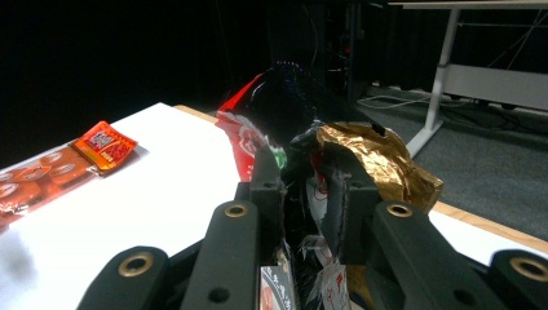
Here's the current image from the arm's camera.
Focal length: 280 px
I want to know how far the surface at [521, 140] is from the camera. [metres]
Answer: 1.458m
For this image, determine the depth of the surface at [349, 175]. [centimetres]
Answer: 8.1cm
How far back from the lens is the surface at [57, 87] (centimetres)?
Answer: 105.9cm
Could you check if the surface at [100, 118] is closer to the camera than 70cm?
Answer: no
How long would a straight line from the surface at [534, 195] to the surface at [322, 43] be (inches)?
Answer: 45.6in
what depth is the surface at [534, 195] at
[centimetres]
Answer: 115.6cm
